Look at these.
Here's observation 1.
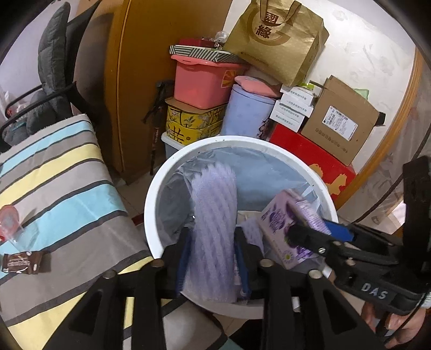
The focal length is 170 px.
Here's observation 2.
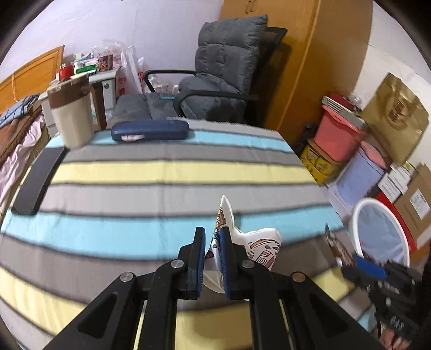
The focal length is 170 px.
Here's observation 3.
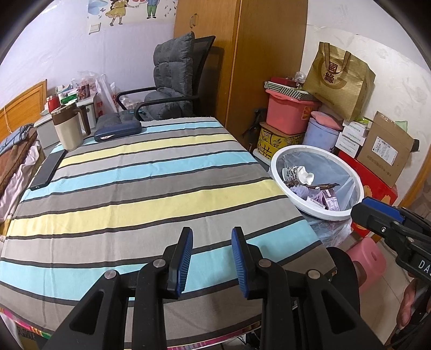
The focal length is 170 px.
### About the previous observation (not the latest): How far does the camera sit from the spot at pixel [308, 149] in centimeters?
~69.8 cm

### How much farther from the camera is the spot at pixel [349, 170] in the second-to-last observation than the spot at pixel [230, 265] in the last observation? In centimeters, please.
43.3 cm

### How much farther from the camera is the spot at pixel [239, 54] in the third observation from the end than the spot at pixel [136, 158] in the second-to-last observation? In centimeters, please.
20.4 cm

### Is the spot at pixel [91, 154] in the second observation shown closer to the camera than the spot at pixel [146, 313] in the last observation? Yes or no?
No

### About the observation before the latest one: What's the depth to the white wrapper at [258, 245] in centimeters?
~13.3 cm

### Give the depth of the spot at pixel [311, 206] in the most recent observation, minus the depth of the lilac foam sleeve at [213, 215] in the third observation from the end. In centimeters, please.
13.2 cm

